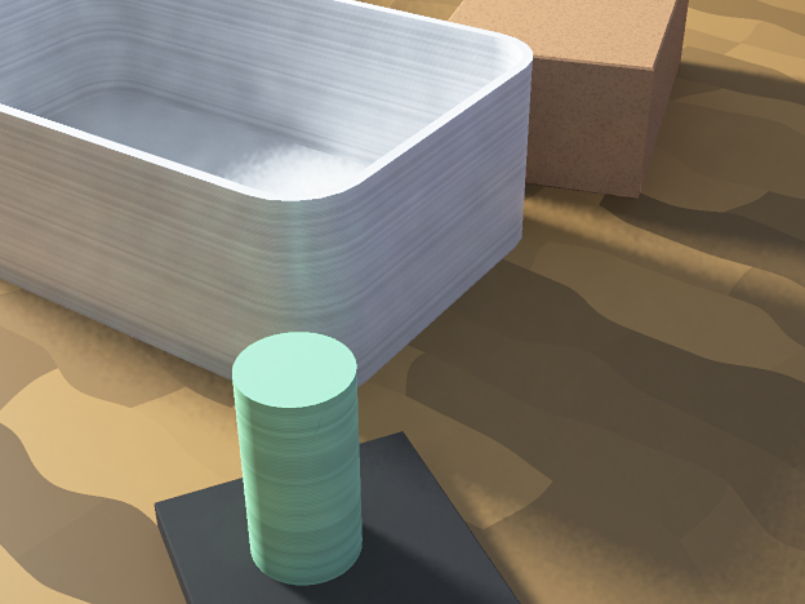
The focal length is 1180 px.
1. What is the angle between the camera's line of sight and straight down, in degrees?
56°
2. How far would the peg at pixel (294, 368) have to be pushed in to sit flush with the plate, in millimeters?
53 mm
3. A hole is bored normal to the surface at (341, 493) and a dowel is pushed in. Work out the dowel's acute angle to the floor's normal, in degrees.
90°
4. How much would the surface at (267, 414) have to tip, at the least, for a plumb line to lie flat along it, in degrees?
0°
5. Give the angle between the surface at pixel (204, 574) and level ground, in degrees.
0°
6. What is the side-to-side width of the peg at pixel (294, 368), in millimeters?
27 mm
